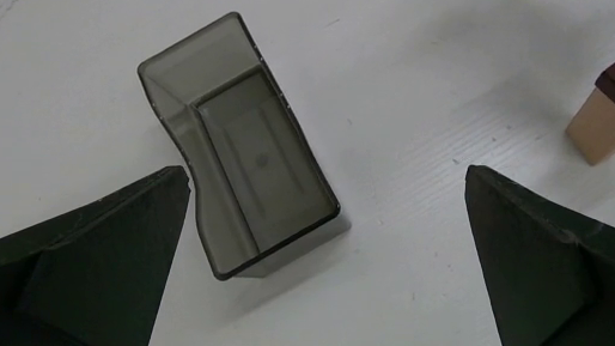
1. Relative to my fingertips, how far to the side is the dark translucent rectangular bin at <242, 145>?
(A) left by 6.8cm
(B) right by 6.8cm
(A)
2. How far ahead of the fingertips is the dark translucent rectangular bin at <242, 145>, measured along the gripper's pointing direction?
(A) 6.8cm
(B) 3.6cm
(C) 12.8cm
(D) 1.9cm
(C)
